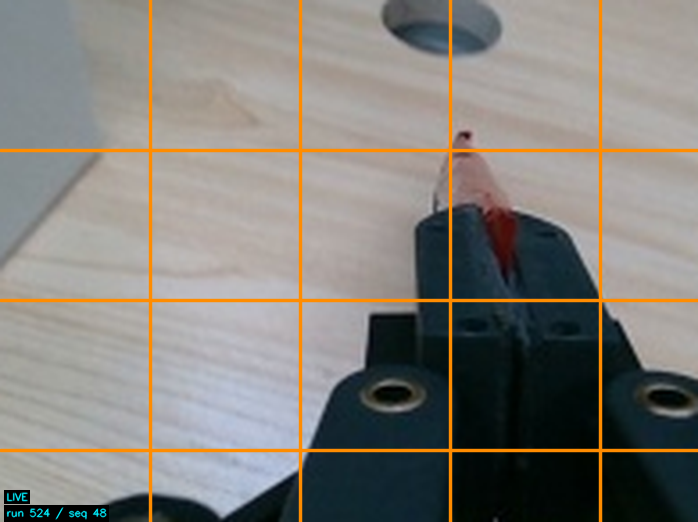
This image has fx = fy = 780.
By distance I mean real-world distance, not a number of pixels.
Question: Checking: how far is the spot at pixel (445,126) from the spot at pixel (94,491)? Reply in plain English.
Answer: Around 16 centimetres, point to point.

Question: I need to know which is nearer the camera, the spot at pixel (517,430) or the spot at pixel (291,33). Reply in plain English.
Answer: The spot at pixel (517,430).

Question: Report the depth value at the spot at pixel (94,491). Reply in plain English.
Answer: It's about 18 centimetres away.

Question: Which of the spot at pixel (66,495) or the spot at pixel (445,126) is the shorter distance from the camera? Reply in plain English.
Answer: The spot at pixel (66,495) is in front.

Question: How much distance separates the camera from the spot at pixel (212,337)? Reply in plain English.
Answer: Maybe 21 centimetres.

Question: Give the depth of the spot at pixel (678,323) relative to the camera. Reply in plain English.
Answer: I'd estimate 22 centimetres.

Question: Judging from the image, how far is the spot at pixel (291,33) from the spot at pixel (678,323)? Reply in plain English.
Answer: ~18 centimetres

